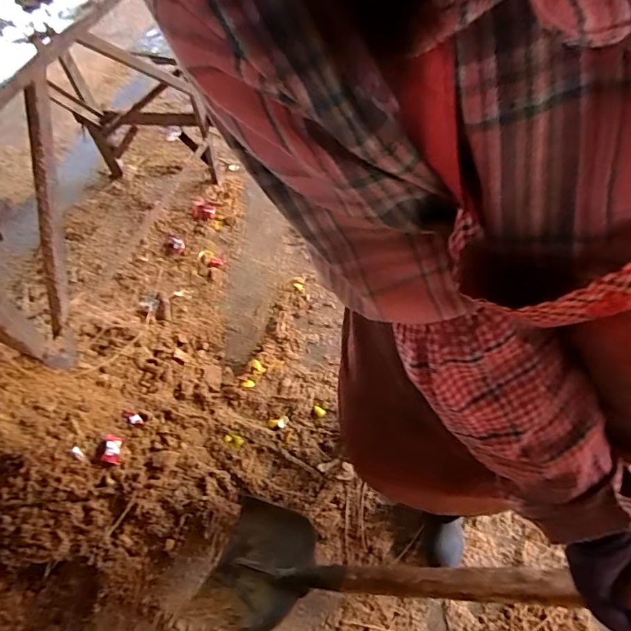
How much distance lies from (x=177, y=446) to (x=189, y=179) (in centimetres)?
130.4

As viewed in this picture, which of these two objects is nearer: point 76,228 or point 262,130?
point 262,130

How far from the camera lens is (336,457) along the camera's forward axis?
3.967 ft

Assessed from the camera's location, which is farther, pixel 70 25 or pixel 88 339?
pixel 88 339

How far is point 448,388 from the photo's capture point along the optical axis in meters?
0.311

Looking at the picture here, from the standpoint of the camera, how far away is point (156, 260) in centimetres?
178.3

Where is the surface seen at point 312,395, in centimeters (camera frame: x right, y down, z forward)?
(-0.8, 24.2, 133.1)

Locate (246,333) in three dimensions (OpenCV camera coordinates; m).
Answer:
(-0.225, 0.067, 1.537)

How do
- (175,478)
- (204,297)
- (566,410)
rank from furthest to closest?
(204,297), (175,478), (566,410)

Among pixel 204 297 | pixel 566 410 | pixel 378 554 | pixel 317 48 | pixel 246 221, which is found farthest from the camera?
pixel 246 221

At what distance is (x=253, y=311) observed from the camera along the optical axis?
1586 millimetres

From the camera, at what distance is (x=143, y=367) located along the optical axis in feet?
4.443

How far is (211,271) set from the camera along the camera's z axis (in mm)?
1718

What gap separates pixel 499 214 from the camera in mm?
204

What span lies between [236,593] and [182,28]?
0.998m

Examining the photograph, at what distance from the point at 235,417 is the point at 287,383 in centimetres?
18.5

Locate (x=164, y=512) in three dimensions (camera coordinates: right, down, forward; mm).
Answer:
(-377, 498, 1117)

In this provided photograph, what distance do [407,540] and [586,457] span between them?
0.849 meters

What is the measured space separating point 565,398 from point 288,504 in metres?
0.946

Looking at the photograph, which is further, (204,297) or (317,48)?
(204,297)

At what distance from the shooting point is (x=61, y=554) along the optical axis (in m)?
1.041

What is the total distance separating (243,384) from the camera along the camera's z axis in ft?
4.467

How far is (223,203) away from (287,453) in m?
1.170
